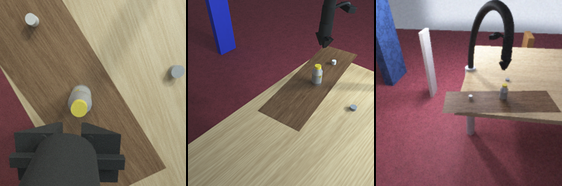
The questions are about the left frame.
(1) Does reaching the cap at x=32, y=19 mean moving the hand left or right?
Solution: Left.
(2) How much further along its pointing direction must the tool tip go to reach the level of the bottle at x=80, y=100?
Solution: Around 10.1 centimetres.
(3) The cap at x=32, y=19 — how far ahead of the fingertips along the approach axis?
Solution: Around 17.9 centimetres.
